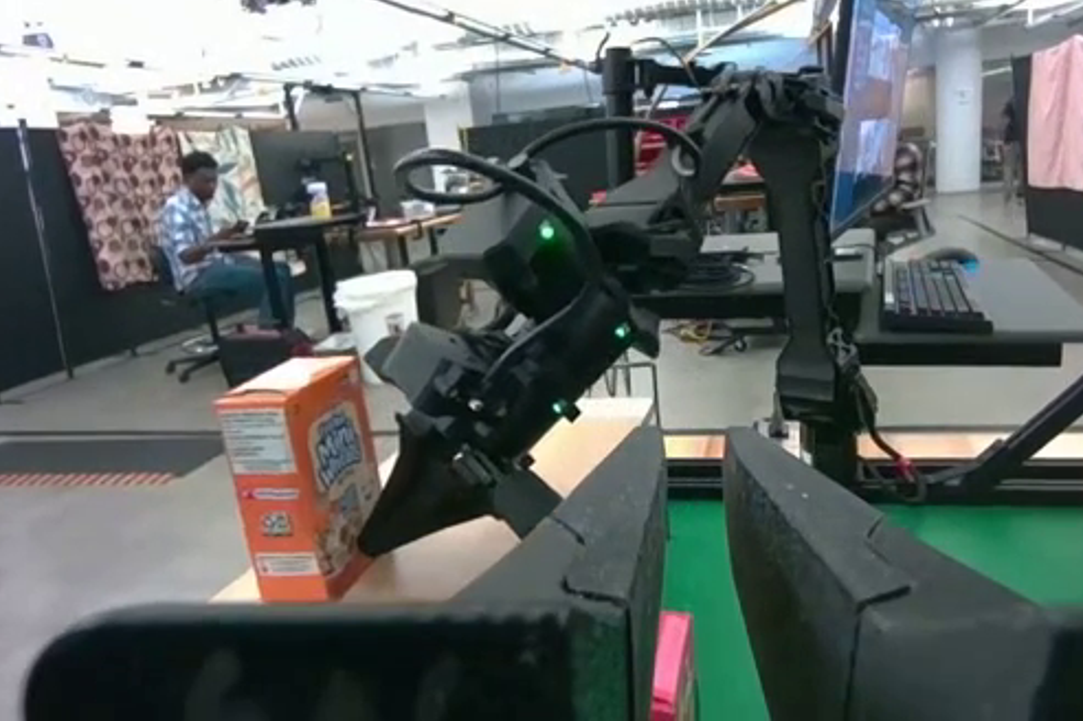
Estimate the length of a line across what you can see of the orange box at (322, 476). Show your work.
True span: about 7.7 cm
Edges: (238, 493), (377, 466)
Apparent span = sqrt((377 - 238)^2 + (493 - 466)^2) = 142 px
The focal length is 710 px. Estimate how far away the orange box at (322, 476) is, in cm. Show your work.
Depth = focal length * true span / apparent span = 710 * 7.7 / 142 = 38.5 cm
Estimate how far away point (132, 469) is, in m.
3.139
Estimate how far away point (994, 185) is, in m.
5.364
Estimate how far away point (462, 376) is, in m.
0.360
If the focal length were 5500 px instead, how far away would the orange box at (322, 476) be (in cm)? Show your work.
Depth = focal length * true span / apparent span = 5500 * 7.7 / 142 = 298.2 cm
